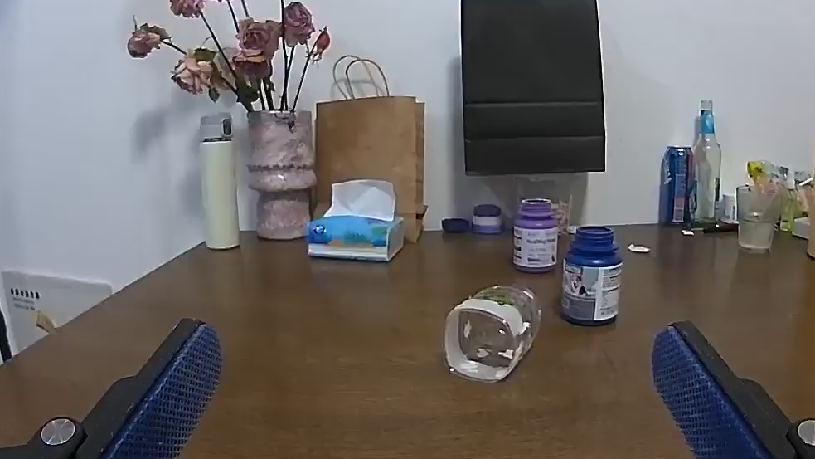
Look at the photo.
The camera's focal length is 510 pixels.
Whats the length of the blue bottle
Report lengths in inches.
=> It comes to about 4.2 inches.
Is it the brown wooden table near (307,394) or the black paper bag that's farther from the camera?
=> The black paper bag sits farther back.
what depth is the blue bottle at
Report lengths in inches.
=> It's roughly 19.6 inches from the lens.
